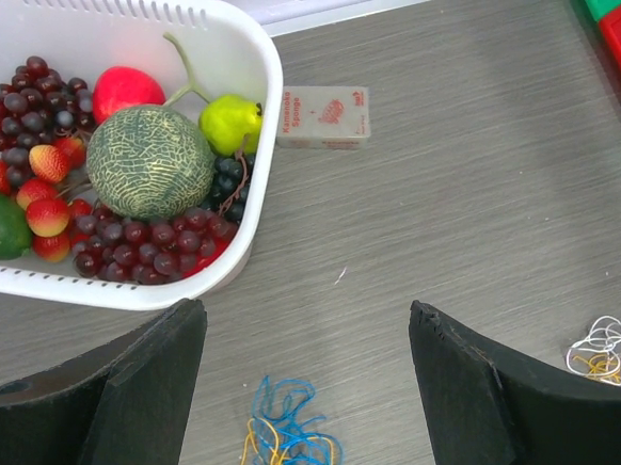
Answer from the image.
1. Would the basket seen at column 83, row 37 be on the right or left hand side of a person looking over the camera's shoulder?
(A) left
(B) right
(A) left
2. Laying a cloth over one half of the frame, left or right, which half leaves the part of the basket seen at column 83, row 37 covered?
(A) right
(B) left
(B) left
